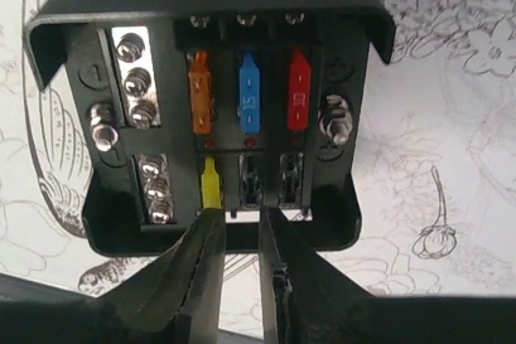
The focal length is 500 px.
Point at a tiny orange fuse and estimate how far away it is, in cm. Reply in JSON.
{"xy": [198, 72], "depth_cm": 12.6}
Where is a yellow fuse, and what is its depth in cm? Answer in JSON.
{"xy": [210, 180], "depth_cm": 15.0}
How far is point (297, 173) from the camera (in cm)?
15.5
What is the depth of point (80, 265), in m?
0.220
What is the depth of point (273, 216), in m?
0.130
